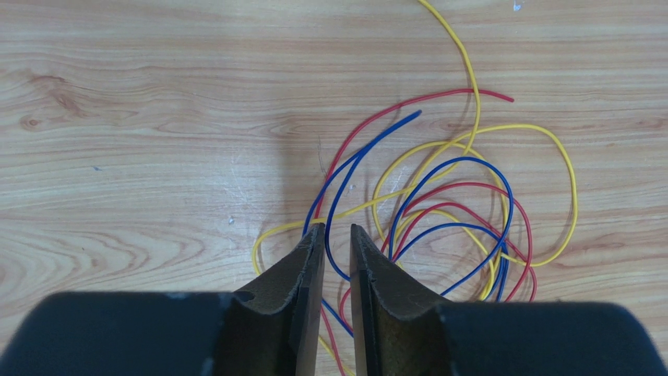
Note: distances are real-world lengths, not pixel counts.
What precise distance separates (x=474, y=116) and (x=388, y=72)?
0.172 ft

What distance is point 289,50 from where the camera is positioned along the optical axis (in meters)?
0.163

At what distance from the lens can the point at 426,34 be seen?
0.168m

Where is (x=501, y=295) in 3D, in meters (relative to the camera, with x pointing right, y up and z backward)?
(0.102, -0.065, -0.211)

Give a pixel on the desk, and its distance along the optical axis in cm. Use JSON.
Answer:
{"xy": [118, 118], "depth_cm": 16.1}

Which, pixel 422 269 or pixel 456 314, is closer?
pixel 456 314

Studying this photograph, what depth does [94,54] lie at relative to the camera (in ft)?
0.504

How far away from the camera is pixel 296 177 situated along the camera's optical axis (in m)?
0.178

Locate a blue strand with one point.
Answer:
[376,137]

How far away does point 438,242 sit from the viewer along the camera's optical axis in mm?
197

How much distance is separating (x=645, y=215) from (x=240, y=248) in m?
0.247

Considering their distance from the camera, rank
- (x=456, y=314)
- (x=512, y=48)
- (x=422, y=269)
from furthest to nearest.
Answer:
(x=422, y=269) > (x=512, y=48) > (x=456, y=314)

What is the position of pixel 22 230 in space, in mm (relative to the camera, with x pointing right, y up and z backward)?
(-159, -19, -169)

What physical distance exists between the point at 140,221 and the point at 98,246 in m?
0.026

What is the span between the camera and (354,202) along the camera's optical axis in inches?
7.29

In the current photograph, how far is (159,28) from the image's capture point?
15.4cm

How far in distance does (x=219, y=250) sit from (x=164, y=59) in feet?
0.325

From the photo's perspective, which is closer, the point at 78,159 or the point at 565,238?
the point at 78,159

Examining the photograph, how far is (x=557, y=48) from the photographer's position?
0.177 m
